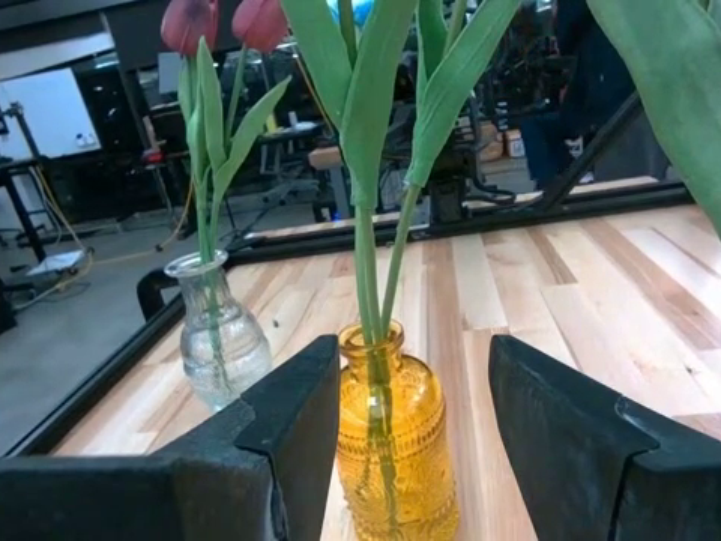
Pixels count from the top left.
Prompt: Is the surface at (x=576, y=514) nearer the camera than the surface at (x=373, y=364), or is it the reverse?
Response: The surface at (x=576, y=514)

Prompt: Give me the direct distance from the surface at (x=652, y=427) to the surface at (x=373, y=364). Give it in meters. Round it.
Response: 0.17 m

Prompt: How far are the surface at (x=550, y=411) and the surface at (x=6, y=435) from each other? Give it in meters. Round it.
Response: 2.56 m

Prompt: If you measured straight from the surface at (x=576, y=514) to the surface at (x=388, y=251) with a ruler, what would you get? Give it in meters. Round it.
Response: 0.67 m

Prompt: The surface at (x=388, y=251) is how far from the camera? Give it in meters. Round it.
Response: 0.74 m

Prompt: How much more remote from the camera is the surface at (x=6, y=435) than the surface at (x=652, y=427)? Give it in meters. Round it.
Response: 1.97 m

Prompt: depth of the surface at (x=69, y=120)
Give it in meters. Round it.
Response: 4.79 m

